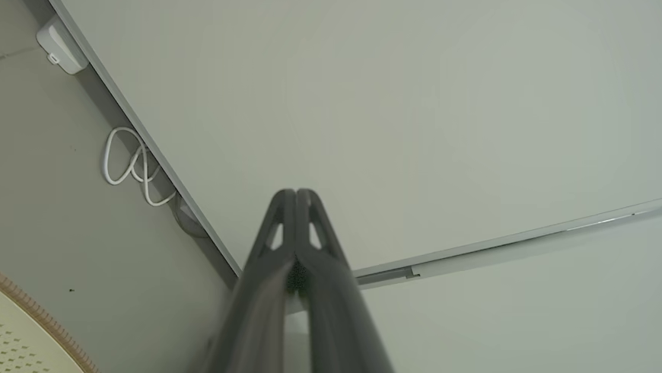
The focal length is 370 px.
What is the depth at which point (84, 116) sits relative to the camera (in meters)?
0.689

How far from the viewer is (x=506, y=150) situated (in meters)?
0.753

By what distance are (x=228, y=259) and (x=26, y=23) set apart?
2.126 ft

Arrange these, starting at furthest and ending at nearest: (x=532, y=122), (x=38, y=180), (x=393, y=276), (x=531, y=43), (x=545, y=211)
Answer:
(x=393, y=276)
(x=545, y=211)
(x=532, y=122)
(x=531, y=43)
(x=38, y=180)

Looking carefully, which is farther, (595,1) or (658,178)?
(658,178)

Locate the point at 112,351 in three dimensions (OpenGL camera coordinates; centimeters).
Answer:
(-37.3, -28.2, -61.3)

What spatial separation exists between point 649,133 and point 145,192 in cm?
102.0

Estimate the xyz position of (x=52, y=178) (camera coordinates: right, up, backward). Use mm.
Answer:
(-468, 13, -588)

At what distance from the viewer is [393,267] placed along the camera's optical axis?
943 millimetres

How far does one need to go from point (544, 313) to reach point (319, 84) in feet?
2.740

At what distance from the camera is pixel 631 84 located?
0.671m

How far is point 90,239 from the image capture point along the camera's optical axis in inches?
24.85

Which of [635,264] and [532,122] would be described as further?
[635,264]

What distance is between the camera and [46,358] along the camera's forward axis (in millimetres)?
392

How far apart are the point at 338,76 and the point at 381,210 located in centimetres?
31.9

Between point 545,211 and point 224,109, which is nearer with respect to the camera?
point 224,109

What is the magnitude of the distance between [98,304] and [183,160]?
0.319 metres

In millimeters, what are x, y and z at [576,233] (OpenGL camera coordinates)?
(542, -103, -856)

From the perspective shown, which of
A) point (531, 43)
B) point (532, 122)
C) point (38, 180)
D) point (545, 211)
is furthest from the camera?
point (545, 211)

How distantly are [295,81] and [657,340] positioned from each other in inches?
46.83

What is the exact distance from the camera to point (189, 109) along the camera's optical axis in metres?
0.713

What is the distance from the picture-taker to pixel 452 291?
0.976 metres

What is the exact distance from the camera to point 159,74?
674 millimetres
